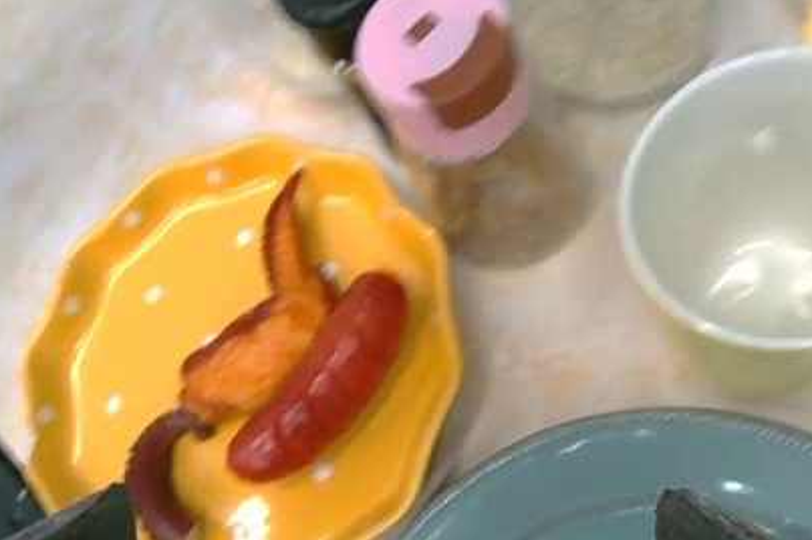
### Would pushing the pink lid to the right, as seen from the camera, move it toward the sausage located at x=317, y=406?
No

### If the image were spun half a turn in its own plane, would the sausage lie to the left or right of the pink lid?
Right

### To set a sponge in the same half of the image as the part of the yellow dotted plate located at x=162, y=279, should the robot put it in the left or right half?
Left

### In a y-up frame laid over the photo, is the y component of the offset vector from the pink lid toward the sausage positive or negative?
Negative

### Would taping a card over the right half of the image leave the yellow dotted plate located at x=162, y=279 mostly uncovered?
Yes

